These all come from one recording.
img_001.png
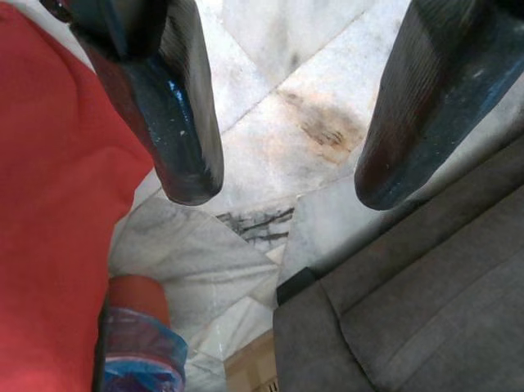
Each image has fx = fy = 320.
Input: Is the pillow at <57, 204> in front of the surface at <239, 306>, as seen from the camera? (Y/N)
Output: Y.
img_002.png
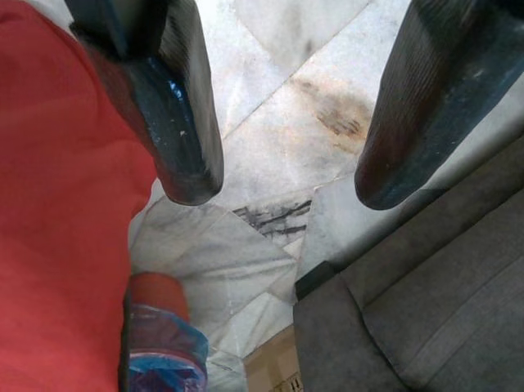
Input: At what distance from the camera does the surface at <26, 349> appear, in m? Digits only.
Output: 0.246
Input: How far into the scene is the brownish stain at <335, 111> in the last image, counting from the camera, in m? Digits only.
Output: 0.711
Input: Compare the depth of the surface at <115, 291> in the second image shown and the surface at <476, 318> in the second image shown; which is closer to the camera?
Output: surface at <115, 291> in the second image shown
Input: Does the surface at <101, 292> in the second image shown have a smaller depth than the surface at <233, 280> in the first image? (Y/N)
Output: Y.
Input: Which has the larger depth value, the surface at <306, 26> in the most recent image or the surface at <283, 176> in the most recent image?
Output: surface at <283, 176> in the most recent image
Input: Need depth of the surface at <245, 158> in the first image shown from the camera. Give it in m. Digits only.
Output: 0.735
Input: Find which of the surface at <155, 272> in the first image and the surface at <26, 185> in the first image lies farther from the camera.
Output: surface at <155, 272> in the first image
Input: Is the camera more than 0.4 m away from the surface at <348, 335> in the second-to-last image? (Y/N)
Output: Y.
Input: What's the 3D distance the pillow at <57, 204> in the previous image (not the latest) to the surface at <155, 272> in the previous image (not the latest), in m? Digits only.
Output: 0.531
